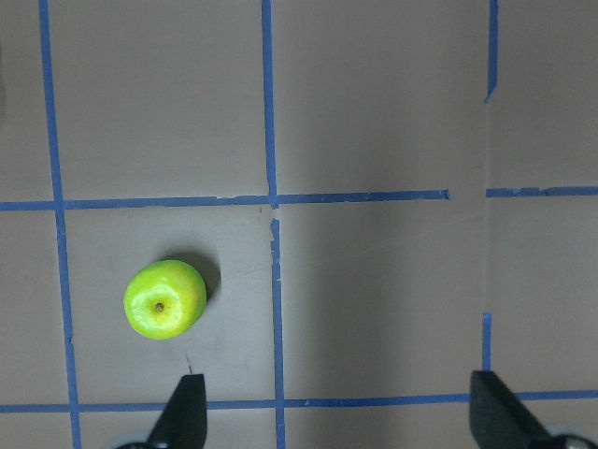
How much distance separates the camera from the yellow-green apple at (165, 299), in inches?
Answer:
Approx. 16.9in
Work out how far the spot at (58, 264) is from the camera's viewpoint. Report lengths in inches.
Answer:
Approx. 19.3in
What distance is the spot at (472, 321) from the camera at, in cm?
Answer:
Approx. 49.7cm
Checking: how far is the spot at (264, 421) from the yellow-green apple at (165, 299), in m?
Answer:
Approx. 0.198m
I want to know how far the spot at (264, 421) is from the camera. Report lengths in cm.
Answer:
Approx. 51.0cm
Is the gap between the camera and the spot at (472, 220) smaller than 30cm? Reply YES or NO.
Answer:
NO
